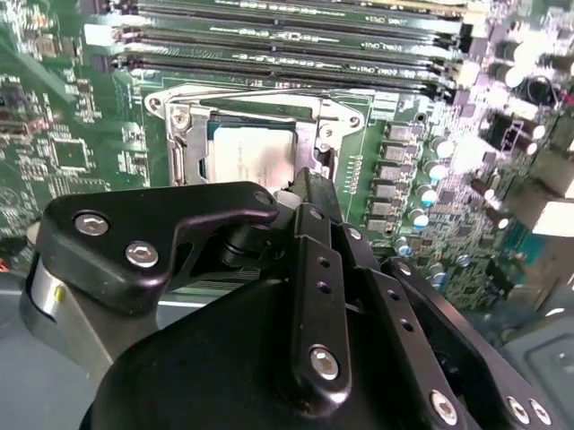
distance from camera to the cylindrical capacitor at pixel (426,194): 7.2 inches
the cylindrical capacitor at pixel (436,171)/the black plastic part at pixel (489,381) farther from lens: the cylindrical capacitor
